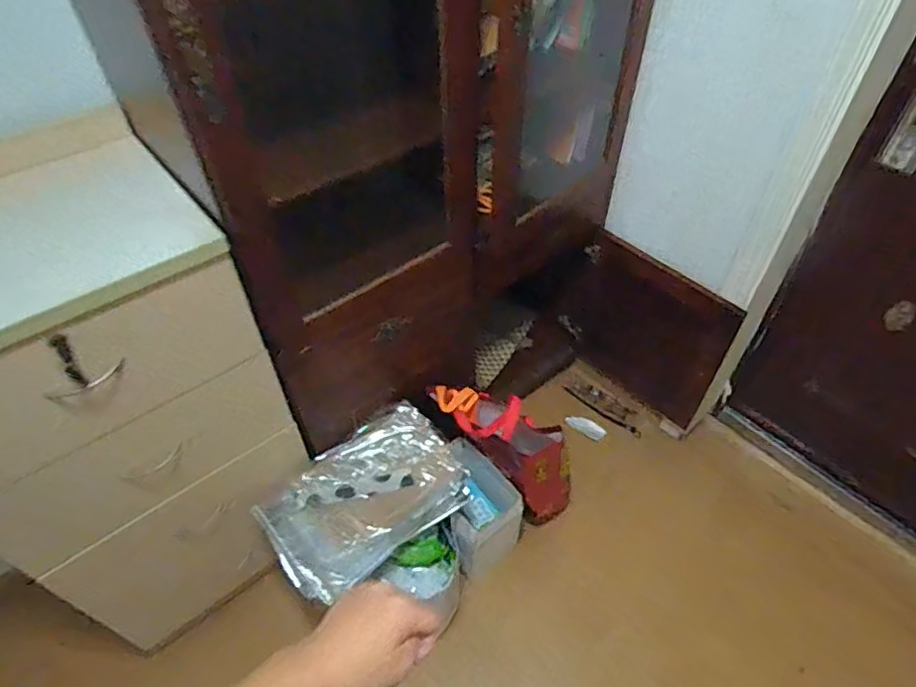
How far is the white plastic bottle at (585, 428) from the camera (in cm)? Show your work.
Edge pixels: (567, 416), (604, 437)
True size ≈ 13.6 cm
Size in pixels = √((604 - 567)² + (437 - 416)²) = 43 px
Focal length ≈ 570 px
Depth = focal length × true size / size in pixels = 570 × 13.6 / 43 = 180.3 cm
